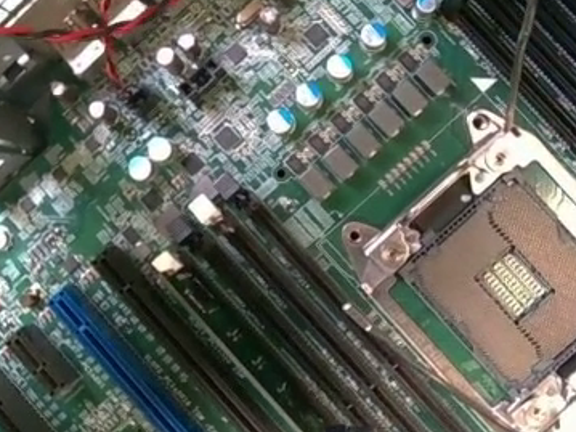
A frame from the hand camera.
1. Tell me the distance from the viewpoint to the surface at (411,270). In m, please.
0.210
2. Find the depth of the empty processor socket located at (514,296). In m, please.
0.211
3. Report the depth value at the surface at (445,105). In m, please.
0.211
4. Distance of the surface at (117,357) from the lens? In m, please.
0.212
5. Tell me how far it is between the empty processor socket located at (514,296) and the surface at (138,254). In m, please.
0.128
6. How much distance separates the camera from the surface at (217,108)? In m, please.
0.218
